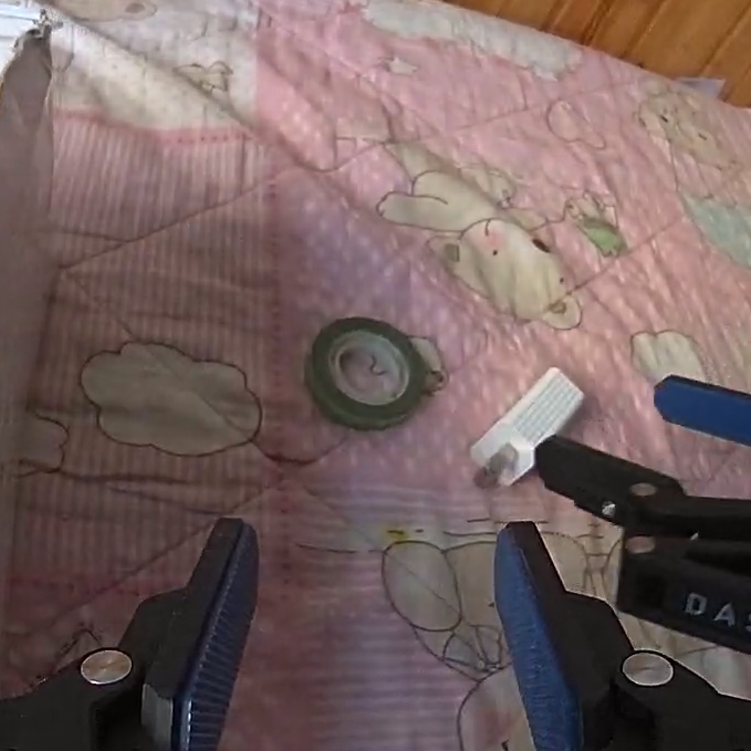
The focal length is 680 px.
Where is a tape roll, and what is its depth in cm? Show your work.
Location: (364, 369)
Opposite edges: (306, 367), (427, 382)
Size in the image = sqrt((427 - 306)**2 + (382 - 367)**2) = 122 px
Real size ~ 5.0 cm
Depth = focal length * real size / size in the image = 680 * 5.0 / 122 = 27.9 cm
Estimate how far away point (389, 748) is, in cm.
20.1
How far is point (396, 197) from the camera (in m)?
0.34
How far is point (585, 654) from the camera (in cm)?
8.2
